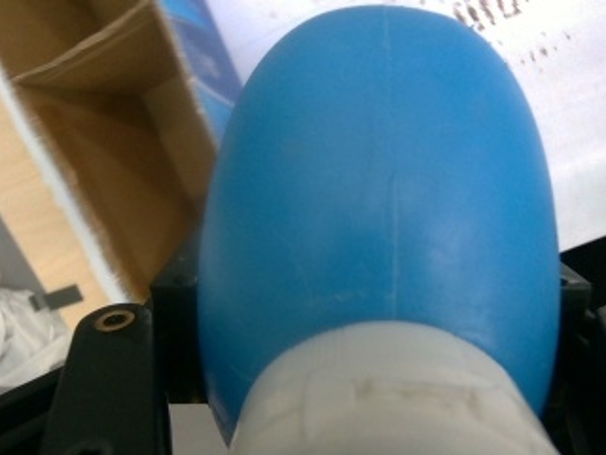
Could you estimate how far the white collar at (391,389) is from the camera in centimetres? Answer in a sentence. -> I'd estimate 5.1 cm.
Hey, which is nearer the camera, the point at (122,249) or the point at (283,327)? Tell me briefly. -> The point at (283,327).
